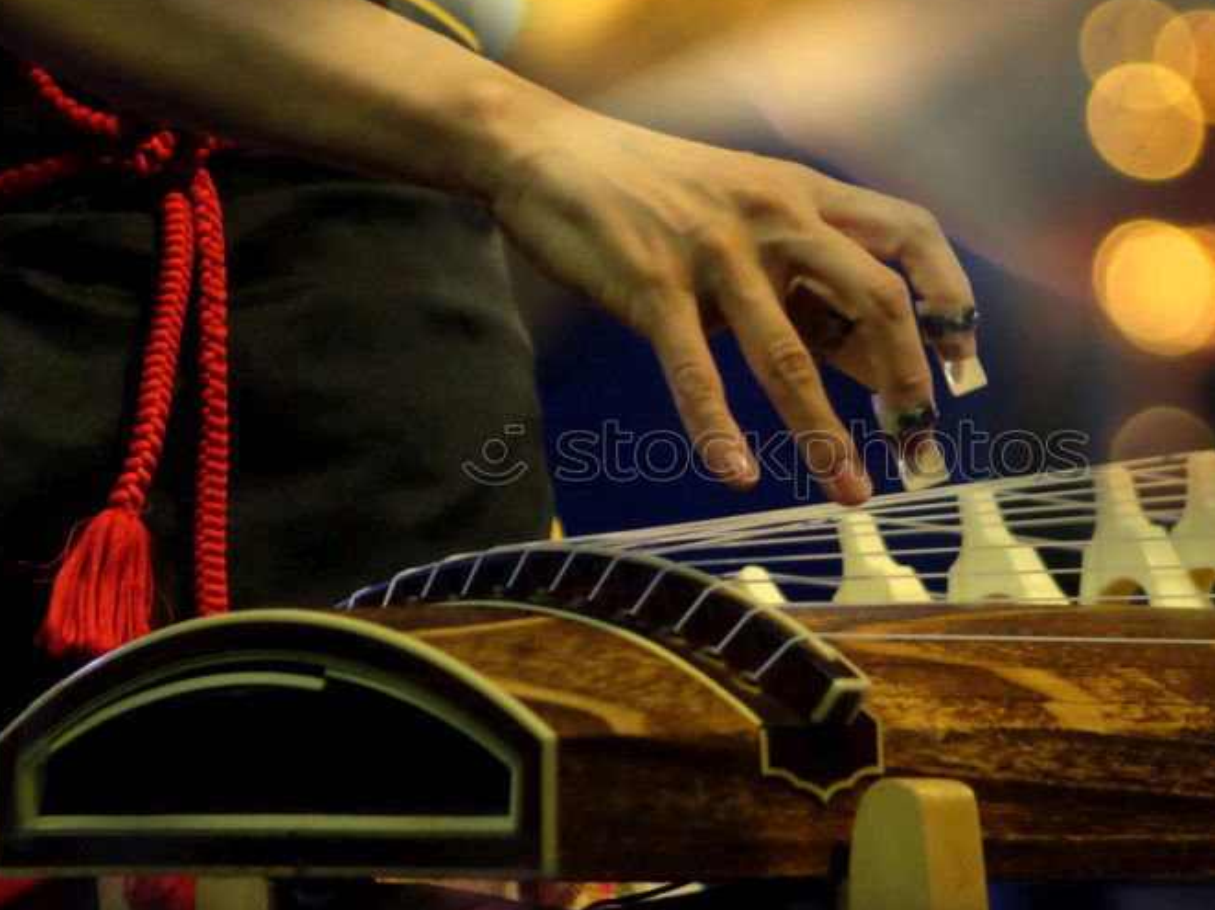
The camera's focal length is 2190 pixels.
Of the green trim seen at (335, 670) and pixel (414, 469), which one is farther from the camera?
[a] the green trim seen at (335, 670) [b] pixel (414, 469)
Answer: b
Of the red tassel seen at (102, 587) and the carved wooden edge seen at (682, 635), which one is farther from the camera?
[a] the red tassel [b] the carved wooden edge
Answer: a
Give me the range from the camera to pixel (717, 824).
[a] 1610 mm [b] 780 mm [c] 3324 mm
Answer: b
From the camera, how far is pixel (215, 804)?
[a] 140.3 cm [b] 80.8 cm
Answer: b
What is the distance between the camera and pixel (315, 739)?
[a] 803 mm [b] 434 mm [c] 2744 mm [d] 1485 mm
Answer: a
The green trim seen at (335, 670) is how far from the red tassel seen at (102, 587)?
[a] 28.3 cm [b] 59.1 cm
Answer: a
